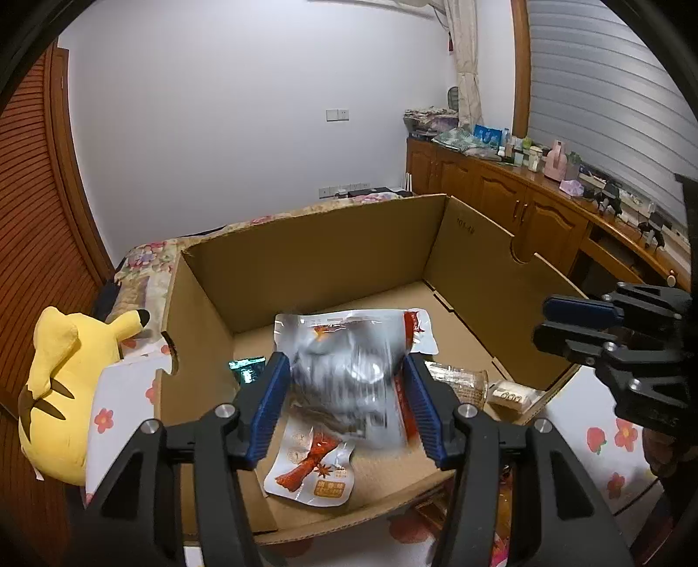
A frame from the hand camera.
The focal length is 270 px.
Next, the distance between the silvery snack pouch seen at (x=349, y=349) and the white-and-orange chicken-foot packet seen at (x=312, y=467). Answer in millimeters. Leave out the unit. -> 127
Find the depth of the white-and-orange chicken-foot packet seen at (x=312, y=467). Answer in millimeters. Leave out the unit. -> 172
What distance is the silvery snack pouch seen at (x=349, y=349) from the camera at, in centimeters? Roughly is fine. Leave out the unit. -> 12
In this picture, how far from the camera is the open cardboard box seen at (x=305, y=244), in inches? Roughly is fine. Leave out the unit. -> 10
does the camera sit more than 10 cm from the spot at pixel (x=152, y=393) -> Yes.
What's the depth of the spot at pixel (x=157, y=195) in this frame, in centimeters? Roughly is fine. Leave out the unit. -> 145
